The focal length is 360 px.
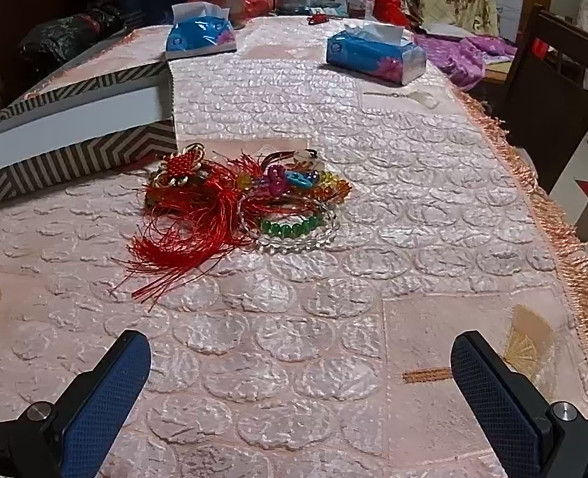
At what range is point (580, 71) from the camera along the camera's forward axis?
207.3 centimetres

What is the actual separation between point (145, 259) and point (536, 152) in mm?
921

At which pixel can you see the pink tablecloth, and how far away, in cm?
(292,343), 18.8 cm

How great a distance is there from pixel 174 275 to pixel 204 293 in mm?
27

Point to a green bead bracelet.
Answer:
[295,228]

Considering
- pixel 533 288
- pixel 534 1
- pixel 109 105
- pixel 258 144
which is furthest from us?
pixel 534 1

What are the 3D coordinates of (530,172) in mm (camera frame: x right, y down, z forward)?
(238, -66, 299)

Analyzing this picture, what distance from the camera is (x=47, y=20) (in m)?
1.01

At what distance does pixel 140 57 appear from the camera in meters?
0.60

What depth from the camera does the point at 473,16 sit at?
2.32 m

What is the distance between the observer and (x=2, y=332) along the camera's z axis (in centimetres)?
17.9

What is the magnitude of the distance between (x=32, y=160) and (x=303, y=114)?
29.2 centimetres

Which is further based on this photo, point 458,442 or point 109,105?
point 109,105

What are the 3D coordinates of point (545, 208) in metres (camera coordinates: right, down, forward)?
(0.232, -0.027, 0.270)

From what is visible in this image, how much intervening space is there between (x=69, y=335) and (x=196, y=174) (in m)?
0.15

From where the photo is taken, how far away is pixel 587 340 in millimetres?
173

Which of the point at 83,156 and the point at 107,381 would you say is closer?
the point at 107,381

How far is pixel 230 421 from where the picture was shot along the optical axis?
15.5cm

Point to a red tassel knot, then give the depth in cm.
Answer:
(187, 221), 25.7 cm

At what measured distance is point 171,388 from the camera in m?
0.17
